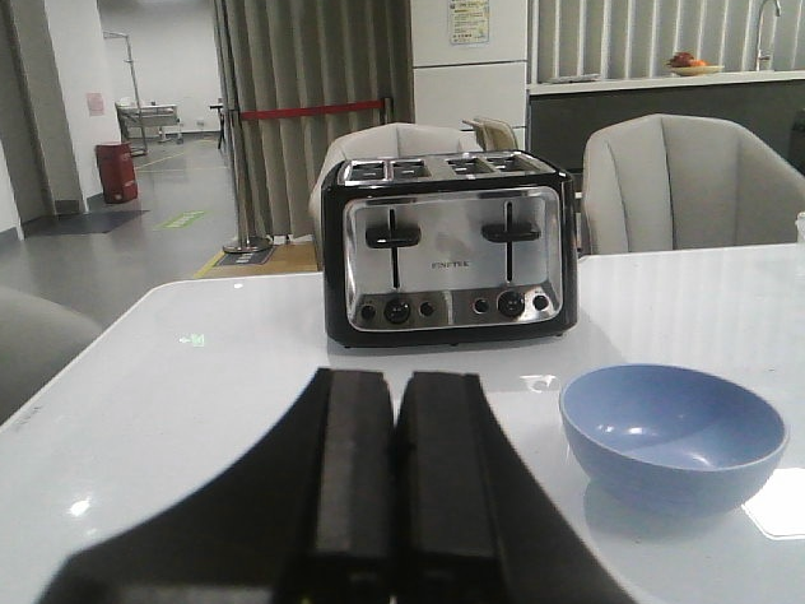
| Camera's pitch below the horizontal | 20° |
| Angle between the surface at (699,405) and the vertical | 22° |
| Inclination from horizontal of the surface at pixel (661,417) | 57° |
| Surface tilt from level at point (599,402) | 66° |
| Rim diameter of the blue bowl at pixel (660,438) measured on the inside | 13.0 cm |
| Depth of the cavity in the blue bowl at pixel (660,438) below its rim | 5.2 cm |
